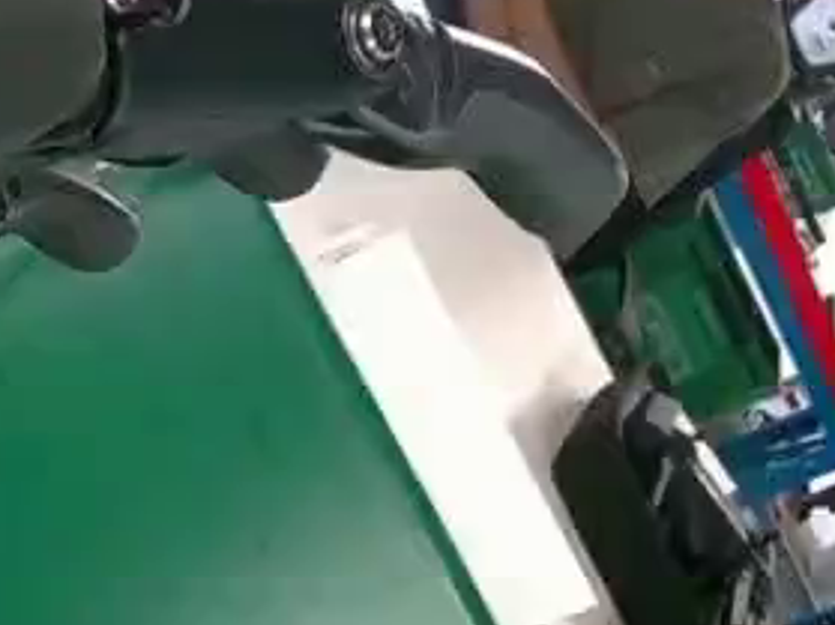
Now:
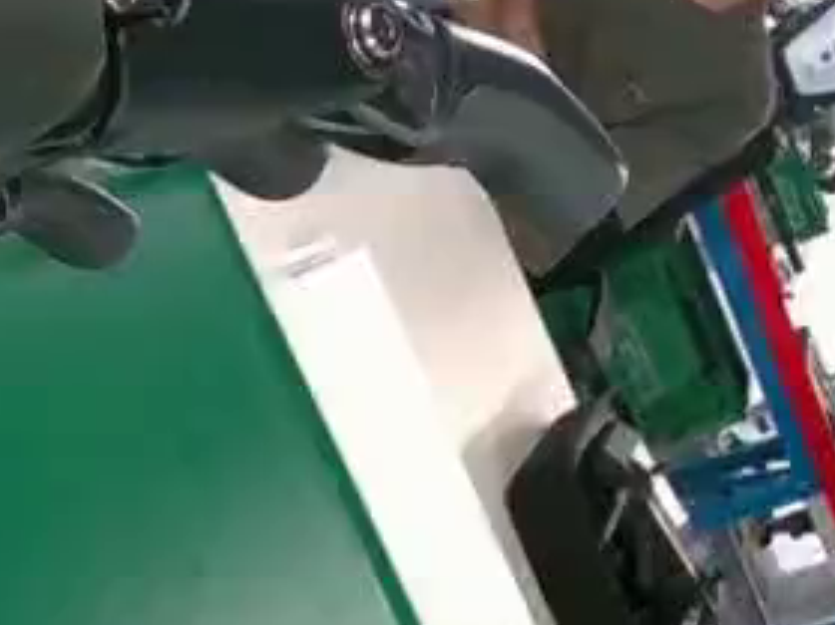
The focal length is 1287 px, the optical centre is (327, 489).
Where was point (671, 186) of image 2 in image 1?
[691, 161]
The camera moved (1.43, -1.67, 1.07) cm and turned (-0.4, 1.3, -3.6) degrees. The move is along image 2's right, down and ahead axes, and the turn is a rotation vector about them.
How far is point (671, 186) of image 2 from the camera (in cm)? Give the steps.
Match in image 1: (691, 161)
Lens distortion: small
Without the rotation = (691, 161) rotated by (0.4, -1.3, 3.6) degrees = (680, 176)
Parallax in y = 176 - 186 = -10 px
Pixels from centre = 176 - 489 = -313 px
Depth = (focal length · move down - pixels from centre · move ahead) / parallax = (1287 · (-1.67) - (-313) · 1.07) / (-10) = (-2149.29 - (-334.91)) / (-10) = -1814.38 / (-10) = 181.4 cm
